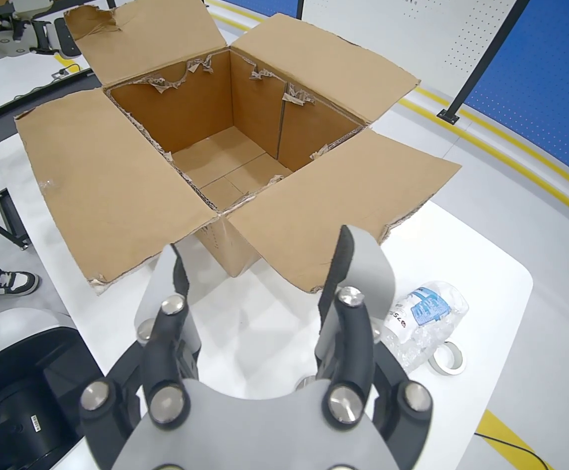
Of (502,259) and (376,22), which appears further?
(376,22)

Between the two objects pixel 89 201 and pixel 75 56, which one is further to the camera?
pixel 75 56

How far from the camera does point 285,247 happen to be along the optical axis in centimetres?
20.9

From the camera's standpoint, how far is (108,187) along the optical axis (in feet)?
0.75

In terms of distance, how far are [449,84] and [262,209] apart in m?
2.16

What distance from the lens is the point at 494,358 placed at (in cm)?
34.1

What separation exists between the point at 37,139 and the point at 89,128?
0.192 ft

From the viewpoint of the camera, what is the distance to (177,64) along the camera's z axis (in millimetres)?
374

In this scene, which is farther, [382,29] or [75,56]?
[382,29]

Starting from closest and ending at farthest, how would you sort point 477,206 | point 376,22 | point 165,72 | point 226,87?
point 165,72
point 226,87
point 477,206
point 376,22

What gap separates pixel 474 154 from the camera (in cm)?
155.0

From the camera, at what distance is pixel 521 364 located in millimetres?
904

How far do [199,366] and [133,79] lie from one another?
431 millimetres

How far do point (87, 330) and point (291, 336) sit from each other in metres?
0.28

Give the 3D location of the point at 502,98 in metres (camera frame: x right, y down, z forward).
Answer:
(1.434, -0.887, 1.513)

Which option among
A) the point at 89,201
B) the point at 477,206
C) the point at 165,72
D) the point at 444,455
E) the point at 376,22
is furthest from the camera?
the point at 376,22

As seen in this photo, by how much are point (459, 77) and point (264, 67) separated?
1.93 meters

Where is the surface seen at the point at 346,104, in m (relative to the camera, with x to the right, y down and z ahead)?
(0.086, -0.178, 0.327)

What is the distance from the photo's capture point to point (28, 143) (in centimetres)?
24.2

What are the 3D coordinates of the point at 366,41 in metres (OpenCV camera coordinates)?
(0.665, -1.554, 1.854)

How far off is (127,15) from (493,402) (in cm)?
144.6

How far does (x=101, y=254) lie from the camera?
0.19 metres

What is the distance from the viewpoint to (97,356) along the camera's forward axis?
0.29m
